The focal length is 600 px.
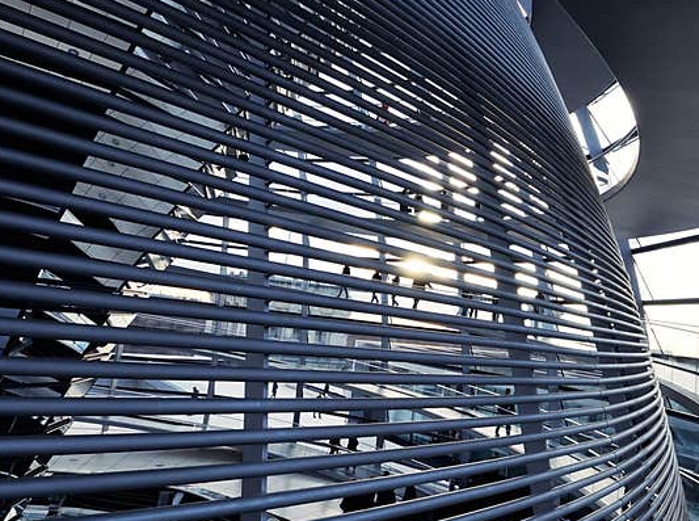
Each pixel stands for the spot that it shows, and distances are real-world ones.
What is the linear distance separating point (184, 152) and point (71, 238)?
12.9 inches

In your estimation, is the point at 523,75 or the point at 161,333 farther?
the point at 523,75

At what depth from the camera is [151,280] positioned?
3.81 feet

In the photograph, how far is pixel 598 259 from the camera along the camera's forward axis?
296cm

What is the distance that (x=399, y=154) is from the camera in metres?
1.95

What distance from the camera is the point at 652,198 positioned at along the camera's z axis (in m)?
11.2

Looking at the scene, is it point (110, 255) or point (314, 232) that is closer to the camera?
point (314, 232)

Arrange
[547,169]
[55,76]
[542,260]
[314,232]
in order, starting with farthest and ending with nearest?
1. [547,169]
2. [542,260]
3. [314,232]
4. [55,76]

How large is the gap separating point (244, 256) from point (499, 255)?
3.48 feet

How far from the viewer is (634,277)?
59.8 ft

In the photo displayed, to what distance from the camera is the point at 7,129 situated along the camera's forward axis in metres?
1.16

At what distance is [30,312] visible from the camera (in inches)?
105

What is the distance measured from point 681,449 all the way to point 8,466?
643 inches

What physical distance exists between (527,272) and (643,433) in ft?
3.95

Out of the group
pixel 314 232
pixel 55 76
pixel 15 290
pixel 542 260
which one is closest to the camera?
pixel 15 290

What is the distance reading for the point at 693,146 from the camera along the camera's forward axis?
7862mm

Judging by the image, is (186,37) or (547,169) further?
(547,169)

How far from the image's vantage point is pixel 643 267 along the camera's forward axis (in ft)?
59.8

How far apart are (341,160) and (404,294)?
1.60ft

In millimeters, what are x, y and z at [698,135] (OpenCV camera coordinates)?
(4622, -1651, 7460)

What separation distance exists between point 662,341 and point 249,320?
47.5ft

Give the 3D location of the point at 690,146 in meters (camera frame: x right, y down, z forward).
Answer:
(4.77, -1.60, 7.88)

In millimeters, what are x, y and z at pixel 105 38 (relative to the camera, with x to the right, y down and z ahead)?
(-1412, -1300, 3759)
